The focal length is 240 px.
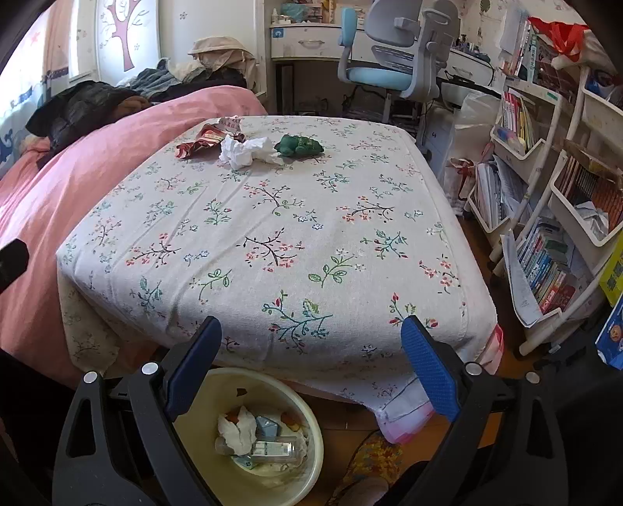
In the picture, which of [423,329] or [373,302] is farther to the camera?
[373,302]

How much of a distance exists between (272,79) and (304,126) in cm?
90.7

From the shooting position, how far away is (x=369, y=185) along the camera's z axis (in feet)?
0.90

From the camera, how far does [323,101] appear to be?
1.45 m

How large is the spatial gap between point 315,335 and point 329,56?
127.1 centimetres

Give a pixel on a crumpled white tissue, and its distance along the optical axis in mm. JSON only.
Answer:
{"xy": [247, 151], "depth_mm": 265}

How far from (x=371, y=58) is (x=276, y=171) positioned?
108.6 centimetres

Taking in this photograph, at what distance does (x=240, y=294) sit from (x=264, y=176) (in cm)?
17.6

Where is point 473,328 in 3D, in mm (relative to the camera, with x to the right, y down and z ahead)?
(121, 56, 141)

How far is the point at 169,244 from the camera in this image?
0.649ft

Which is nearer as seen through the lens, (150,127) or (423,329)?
(423,329)

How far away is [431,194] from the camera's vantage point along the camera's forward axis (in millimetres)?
263

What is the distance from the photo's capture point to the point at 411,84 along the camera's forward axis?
2.038ft

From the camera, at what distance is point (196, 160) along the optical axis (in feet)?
1.10

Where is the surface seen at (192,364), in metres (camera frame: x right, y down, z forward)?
(-0.043, 0.041, 0.073)

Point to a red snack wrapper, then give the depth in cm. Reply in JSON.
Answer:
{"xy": [206, 139], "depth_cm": 31.7}

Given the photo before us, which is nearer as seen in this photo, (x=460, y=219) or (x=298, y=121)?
(x=298, y=121)

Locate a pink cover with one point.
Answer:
[47,195]

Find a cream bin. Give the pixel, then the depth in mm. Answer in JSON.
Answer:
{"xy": [253, 436], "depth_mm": 327}

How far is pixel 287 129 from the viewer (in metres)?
0.43

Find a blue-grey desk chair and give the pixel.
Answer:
(393,51)

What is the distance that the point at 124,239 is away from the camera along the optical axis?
19.9 cm

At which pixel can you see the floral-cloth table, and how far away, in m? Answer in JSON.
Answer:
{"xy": [273, 241], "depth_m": 0.203}
